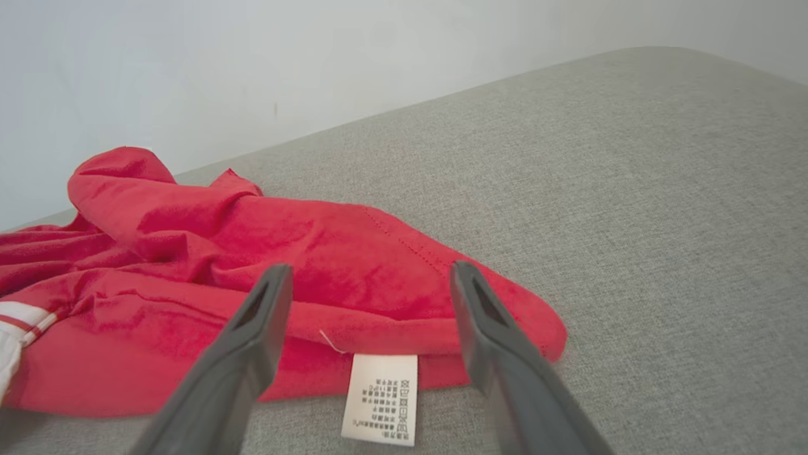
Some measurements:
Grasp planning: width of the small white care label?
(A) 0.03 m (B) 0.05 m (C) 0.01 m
A
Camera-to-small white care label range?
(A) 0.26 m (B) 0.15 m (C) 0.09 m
B
